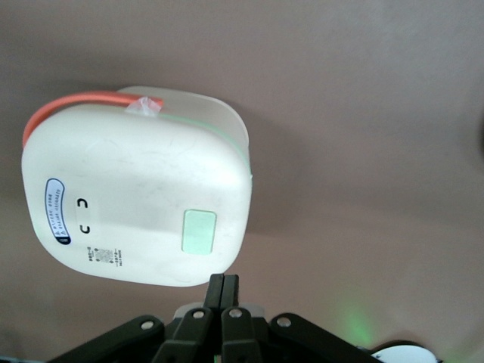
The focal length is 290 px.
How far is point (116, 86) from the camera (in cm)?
36.6
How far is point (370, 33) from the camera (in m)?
0.334
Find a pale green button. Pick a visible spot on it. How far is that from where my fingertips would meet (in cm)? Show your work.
Where the fingertips would meet: pixel (227, 282), depth ≈ 15.5 cm
Pale green button: pixel (199, 222), depth ≈ 23.7 cm
Ahead = object depth - fingertip depth = 23.7 - 15.5 = 8.2 cm
Right of the fingertips ≈ -2.8 cm
Down from the fingertips ≈ -2.0 cm
Distance = sqrt(ahead^2 + right^2 + down^2) = sqrt(8.2^2 + (-2.8)^2 + (-2.0)^2) = 8.9 cm
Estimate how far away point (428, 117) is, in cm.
37.5
